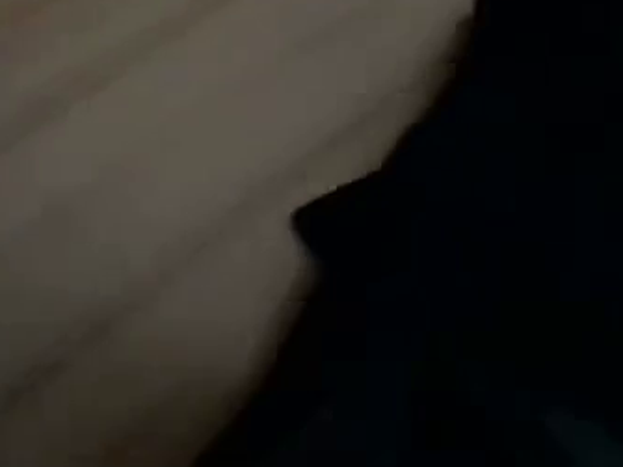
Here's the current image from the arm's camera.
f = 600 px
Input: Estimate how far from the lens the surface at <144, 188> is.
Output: Depth: 12.2 cm.
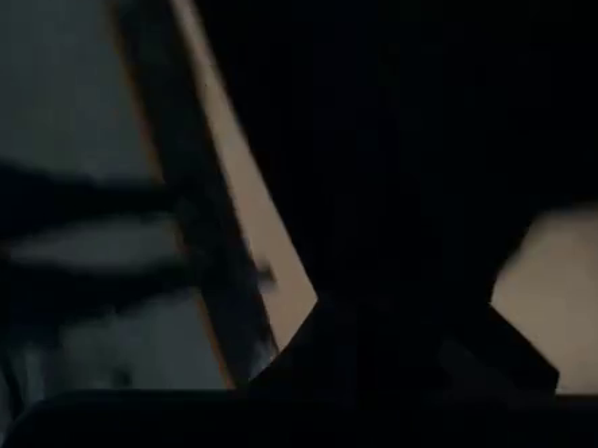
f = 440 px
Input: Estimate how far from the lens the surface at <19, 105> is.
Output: Depth: 183.9 cm.
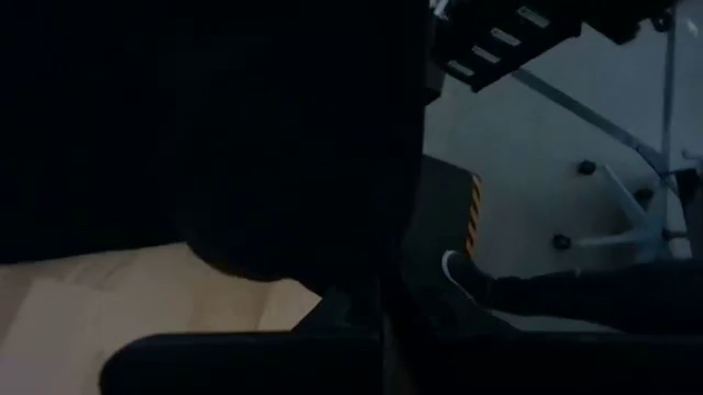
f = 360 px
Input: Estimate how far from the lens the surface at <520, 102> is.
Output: Depth: 156.6 cm.
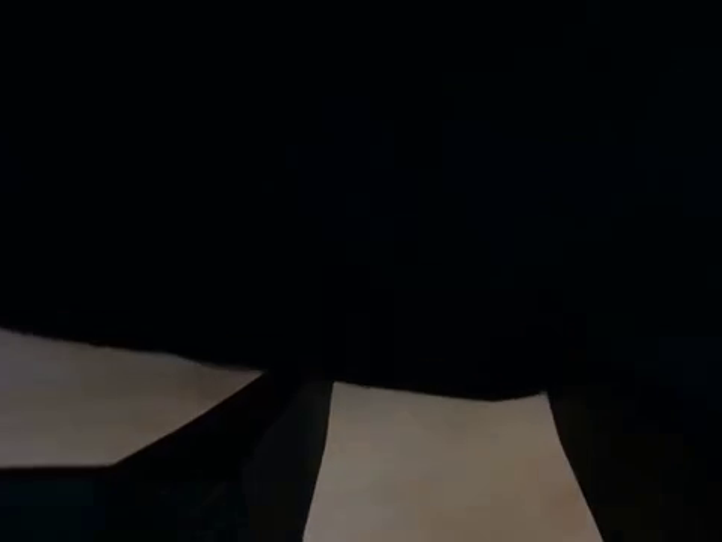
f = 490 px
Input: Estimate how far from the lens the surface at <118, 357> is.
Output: Depth: 11.2 cm.
